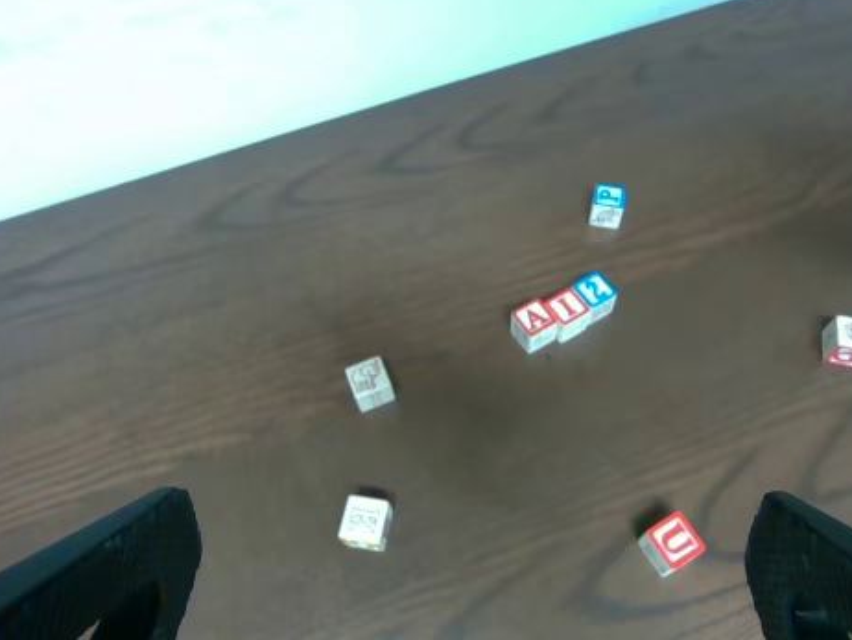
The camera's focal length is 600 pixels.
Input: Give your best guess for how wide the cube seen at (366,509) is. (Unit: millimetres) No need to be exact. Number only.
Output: 35
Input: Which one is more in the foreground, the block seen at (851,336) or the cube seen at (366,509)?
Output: cube
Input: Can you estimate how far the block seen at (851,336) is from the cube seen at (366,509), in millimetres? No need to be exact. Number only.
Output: 415
